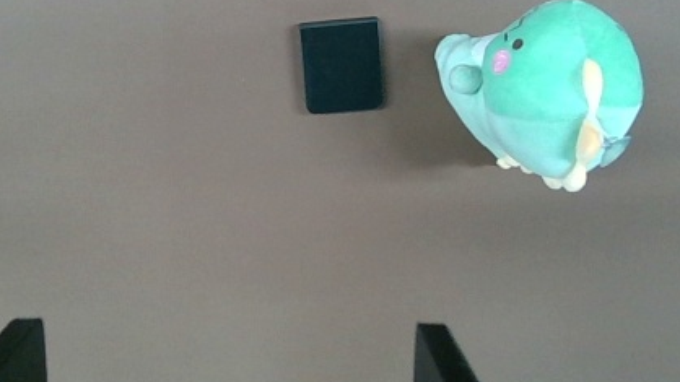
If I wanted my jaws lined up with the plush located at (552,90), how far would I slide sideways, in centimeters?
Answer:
right by 19.3
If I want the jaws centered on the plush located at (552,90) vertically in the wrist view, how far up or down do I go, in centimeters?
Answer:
up by 4.4
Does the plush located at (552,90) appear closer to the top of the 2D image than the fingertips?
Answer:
yes
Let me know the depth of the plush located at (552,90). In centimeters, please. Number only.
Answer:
41.1
